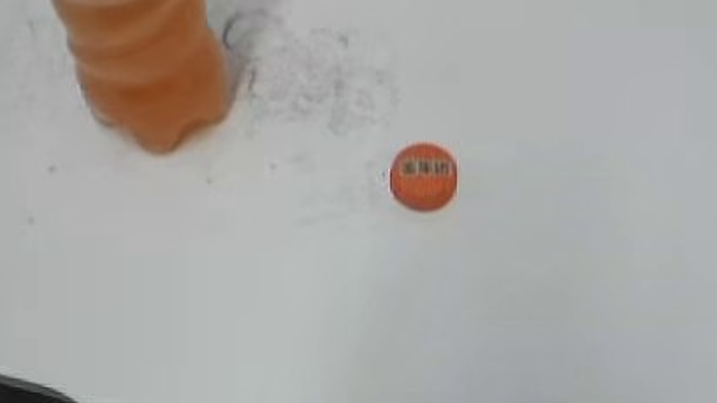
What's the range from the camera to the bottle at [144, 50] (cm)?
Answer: about 32.4 cm
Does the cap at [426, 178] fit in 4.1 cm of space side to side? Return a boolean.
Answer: true
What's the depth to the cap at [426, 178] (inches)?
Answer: about 14.3 in
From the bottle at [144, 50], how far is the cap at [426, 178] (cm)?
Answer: about 12.3 cm
